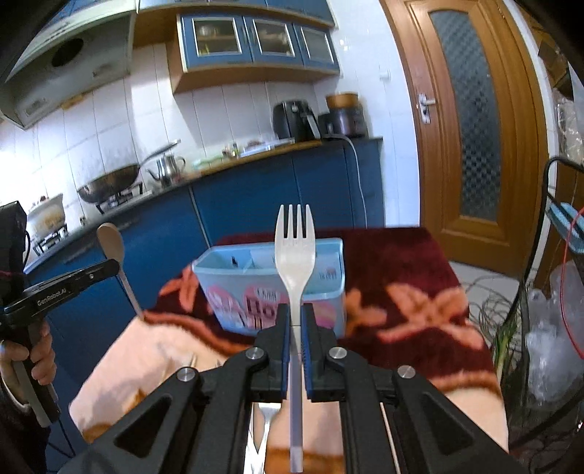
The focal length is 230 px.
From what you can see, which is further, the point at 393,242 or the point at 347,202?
the point at 347,202

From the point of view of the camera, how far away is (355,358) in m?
0.07

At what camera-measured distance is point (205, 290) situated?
28.4 cm

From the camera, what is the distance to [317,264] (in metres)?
0.28

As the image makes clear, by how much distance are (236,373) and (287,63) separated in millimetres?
1446

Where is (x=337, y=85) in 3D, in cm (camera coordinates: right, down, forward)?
(33.4, -125.0, 129.5)

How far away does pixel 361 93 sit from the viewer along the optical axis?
3.954 feet

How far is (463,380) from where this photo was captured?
15.5 centimetres

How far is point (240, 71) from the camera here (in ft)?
2.95

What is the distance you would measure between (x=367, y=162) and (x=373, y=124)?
1.039 feet

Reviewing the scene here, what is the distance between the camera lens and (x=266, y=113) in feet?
4.24

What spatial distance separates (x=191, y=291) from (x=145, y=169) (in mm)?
930

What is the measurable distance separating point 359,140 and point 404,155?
335mm

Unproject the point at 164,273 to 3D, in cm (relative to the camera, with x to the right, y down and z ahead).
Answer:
(-47.1, 7.4, 72.5)

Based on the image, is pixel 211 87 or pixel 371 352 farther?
pixel 211 87

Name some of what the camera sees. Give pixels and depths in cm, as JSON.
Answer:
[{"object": "blue holder", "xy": [270, 288], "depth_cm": 24.2}, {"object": "white plastic fork", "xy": [295, 248], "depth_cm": 14.0}]

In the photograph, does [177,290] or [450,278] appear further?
[177,290]

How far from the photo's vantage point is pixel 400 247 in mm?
413
